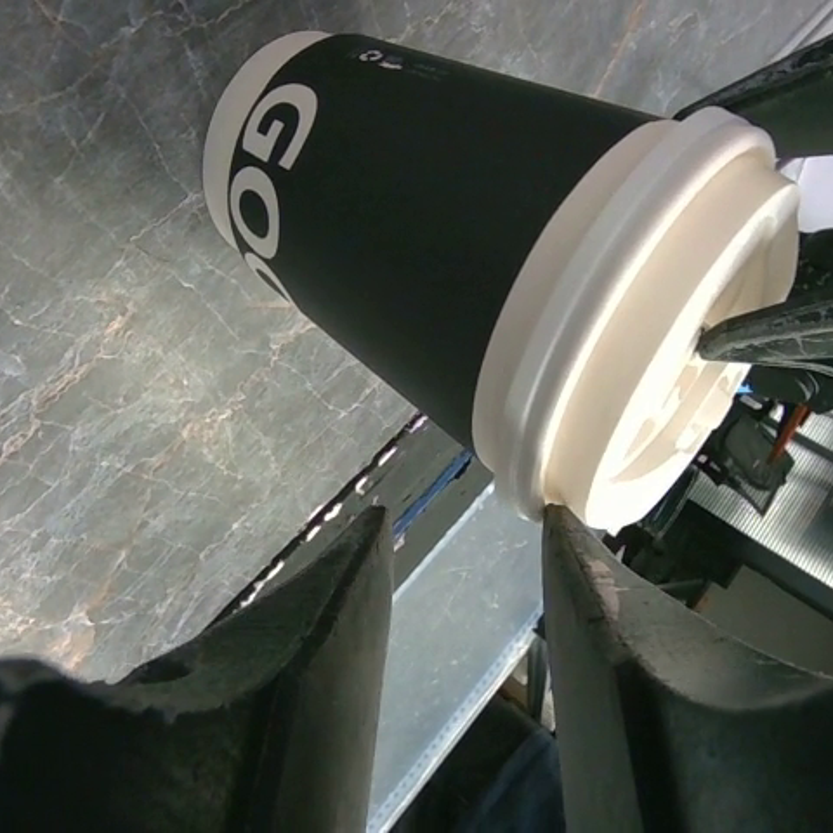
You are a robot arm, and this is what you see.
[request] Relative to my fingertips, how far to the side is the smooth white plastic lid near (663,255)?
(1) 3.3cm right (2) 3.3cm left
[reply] 1
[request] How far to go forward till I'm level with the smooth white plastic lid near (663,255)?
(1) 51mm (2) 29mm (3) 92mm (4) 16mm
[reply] 4
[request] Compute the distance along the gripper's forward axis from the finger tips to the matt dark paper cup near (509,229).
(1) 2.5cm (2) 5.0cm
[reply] 1
